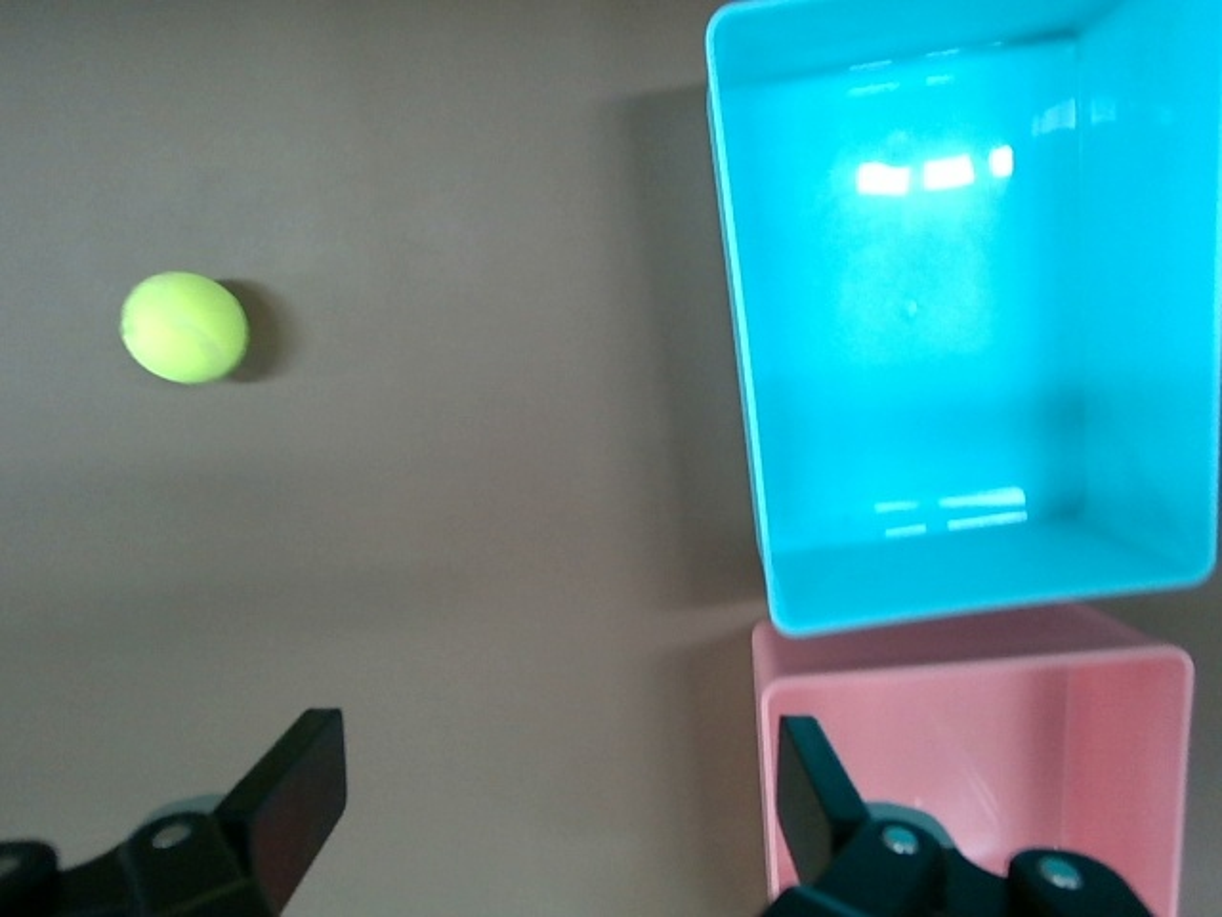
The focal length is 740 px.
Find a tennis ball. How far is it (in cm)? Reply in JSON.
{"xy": [184, 325], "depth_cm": 43.6}
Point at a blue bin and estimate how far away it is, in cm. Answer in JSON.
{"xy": [969, 190], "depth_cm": 45.5}
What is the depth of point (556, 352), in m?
0.481
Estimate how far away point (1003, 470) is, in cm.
49.2
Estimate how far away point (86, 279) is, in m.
0.480
